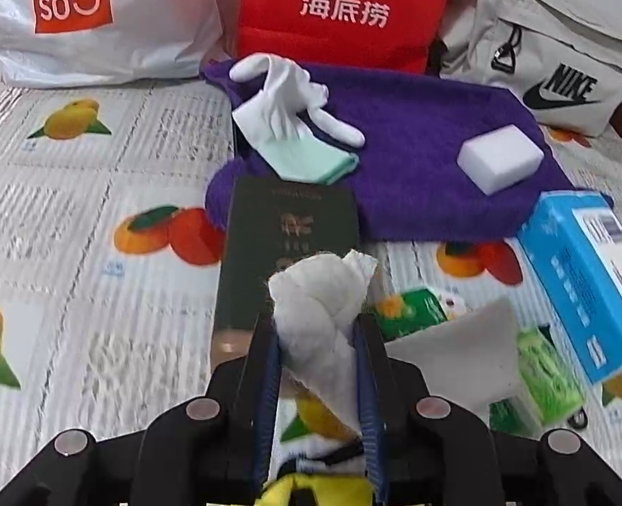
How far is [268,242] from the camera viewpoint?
9.29 inches

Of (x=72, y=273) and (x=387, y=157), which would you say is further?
(x=387, y=157)

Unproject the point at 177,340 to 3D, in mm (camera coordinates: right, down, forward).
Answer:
(-82, 55, 256)

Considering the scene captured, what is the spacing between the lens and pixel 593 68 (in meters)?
0.462

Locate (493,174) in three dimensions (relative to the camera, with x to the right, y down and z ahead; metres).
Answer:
(0.171, -0.071, 0.375)

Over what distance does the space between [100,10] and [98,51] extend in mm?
46

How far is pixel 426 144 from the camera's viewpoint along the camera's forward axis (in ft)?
1.398

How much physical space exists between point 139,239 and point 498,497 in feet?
0.944

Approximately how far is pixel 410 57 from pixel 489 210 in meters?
0.239

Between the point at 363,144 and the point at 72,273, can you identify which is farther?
the point at 363,144

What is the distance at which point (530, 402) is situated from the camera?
0.748 feet

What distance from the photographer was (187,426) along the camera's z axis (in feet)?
0.243

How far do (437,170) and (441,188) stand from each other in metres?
0.027

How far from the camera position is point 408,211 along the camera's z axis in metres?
0.313

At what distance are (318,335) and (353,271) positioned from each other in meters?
0.029

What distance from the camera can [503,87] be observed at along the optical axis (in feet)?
1.575

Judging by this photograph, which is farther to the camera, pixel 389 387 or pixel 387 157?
pixel 387 157

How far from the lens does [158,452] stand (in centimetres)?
6.7

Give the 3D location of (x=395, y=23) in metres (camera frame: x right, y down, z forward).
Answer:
(0.095, -0.254, 0.428)

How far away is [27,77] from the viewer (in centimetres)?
37.0

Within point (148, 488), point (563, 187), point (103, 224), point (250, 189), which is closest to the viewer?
point (148, 488)

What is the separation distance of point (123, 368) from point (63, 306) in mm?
61

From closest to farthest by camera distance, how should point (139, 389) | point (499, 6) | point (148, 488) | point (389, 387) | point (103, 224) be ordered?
point (148, 488), point (389, 387), point (139, 389), point (103, 224), point (499, 6)
